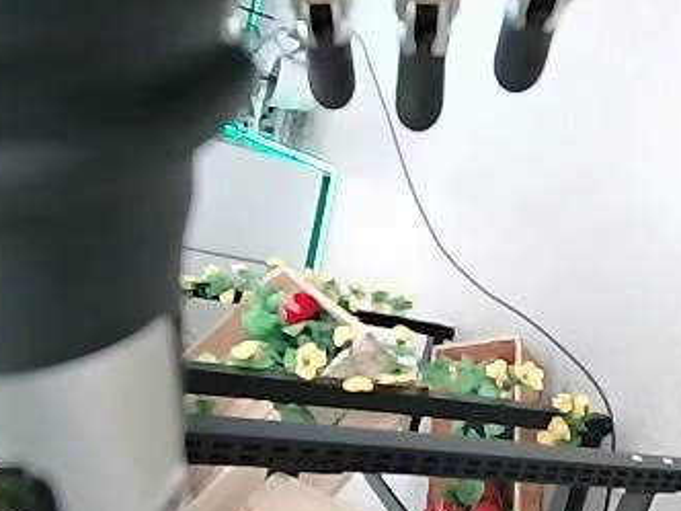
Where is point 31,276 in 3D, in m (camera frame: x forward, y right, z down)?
(0.062, -0.030, 0.002)

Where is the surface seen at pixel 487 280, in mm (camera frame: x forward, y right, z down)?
(1152, 260, 42)

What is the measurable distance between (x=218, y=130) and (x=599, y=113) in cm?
102.2

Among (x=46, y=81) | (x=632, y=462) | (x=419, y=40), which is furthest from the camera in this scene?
(x=632, y=462)

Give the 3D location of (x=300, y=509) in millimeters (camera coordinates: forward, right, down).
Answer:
(450, -28, 177)

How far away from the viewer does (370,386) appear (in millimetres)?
712

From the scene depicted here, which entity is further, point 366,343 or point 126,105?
point 366,343

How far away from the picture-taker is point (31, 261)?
0.061 meters

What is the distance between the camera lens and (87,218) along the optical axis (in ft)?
0.200

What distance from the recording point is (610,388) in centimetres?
88.9

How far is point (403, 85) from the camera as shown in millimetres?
198

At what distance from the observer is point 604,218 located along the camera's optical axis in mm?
948

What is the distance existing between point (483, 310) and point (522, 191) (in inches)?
8.56

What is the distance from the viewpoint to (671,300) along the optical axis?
83.3 centimetres

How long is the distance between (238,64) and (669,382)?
2.875ft

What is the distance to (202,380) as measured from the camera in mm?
632

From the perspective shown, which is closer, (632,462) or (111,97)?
(111,97)

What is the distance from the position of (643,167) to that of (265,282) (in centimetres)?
56.9

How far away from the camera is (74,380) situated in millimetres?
70

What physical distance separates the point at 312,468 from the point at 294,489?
2.8 centimetres

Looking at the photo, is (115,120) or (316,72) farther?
(316,72)

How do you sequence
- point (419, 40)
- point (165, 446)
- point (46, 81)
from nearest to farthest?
1. point (46, 81)
2. point (165, 446)
3. point (419, 40)
